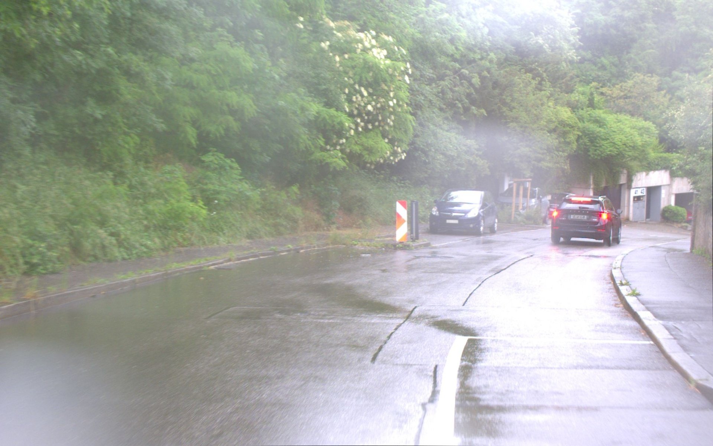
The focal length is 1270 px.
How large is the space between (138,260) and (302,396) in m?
12.8

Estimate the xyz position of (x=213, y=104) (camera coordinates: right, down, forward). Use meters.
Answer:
(-3.26, -2.63, 29.55)

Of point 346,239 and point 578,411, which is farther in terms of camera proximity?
point 346,239

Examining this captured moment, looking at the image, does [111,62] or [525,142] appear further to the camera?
[525,142]

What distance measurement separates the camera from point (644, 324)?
14.4 m

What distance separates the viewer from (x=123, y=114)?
2435 centimetres

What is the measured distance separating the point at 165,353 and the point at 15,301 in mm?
3755

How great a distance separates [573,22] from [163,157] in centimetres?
4964

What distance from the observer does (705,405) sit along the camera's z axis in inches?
367

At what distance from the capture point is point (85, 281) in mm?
18042

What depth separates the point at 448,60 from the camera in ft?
142

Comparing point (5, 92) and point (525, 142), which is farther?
point (525, 142)

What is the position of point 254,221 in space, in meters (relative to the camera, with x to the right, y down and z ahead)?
(-2.29, 0.07, 29.29)

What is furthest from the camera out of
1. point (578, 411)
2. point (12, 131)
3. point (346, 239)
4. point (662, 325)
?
point (346, 239)

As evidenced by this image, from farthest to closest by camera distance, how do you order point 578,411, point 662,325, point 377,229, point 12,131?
point 377,229 > point 12,131 > point 662,325 > point 578,411

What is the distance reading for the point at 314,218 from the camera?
3363 centimetres

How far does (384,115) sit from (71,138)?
14.0 meters

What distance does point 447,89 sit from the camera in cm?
4681

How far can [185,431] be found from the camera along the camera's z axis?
808cm

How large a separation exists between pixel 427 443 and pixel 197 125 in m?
21.6

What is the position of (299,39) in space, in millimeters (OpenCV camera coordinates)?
(-1440, -4677, 33437)

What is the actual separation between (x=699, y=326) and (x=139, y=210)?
12.7 metres

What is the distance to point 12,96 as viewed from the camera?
20.9m
